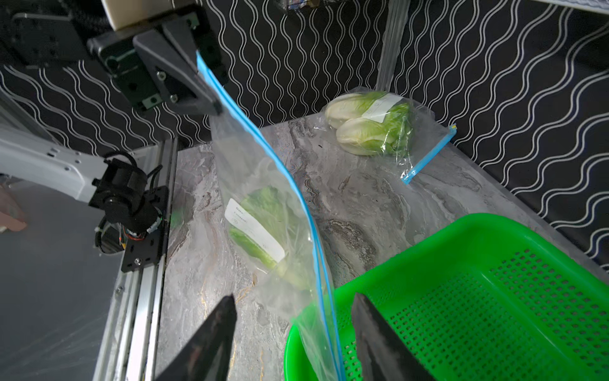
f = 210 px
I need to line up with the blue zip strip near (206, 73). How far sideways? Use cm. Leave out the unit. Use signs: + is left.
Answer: 6.9
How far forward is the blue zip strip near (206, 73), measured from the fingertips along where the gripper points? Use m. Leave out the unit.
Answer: 0.117
